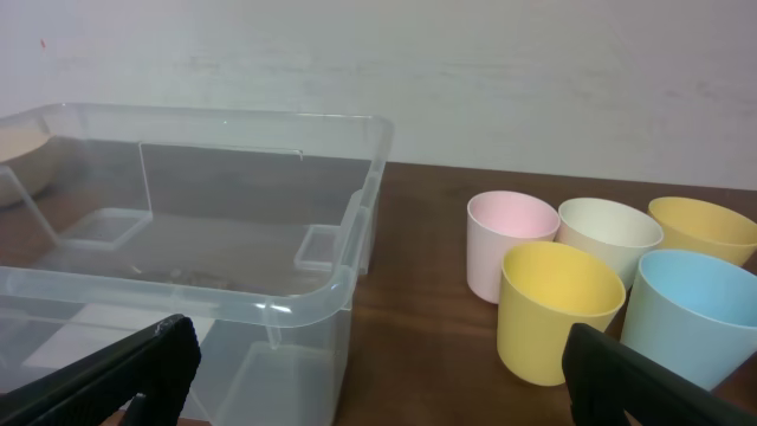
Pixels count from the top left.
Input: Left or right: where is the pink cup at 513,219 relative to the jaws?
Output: Right
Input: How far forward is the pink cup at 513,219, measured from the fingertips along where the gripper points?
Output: 247 millimetres
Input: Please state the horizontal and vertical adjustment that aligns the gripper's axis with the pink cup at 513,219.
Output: Right: 126 millimetres; down: 82 millimetres
